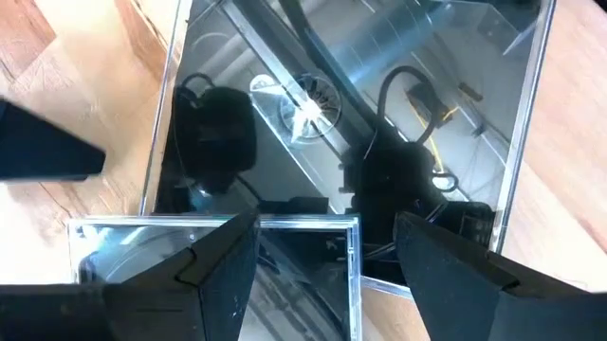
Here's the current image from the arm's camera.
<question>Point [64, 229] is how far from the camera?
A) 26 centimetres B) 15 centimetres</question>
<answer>B</answer>
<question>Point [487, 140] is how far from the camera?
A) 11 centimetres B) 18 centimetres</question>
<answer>A</answer>
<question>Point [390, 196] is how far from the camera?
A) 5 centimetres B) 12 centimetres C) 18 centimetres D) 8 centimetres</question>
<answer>B</answer>
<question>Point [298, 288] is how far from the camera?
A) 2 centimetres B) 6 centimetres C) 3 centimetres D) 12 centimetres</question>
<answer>D</answer>
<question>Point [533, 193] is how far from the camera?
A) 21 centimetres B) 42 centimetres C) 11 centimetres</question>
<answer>C</answer>
